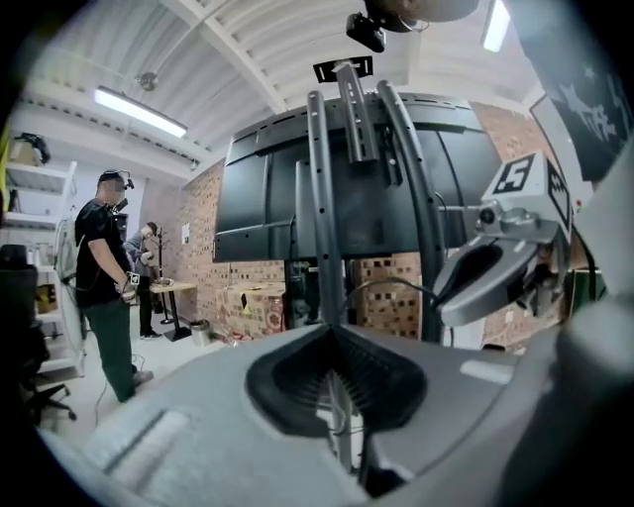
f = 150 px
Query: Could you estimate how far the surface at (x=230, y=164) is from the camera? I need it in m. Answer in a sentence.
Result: The estimated depth of the surface at (x=230, y=164) from the camera is 0.517 metres.
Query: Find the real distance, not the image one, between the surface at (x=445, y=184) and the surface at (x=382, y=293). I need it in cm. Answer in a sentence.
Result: A straight line from the surface at (x=445, y=184) to the surface at (x=382, y=293) would be 76.0 centimetres long.
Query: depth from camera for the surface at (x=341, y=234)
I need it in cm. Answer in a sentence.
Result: From where the picture was taken, the surface at (x=341, y=234) is about 34.7 centimetres away.
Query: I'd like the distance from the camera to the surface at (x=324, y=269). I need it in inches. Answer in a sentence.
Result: The surface at (x=324, y=269) lies at roughly 10.5 inches from the camera.
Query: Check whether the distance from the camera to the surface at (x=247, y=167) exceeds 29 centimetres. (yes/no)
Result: Yes
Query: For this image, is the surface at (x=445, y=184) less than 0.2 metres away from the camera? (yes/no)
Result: No
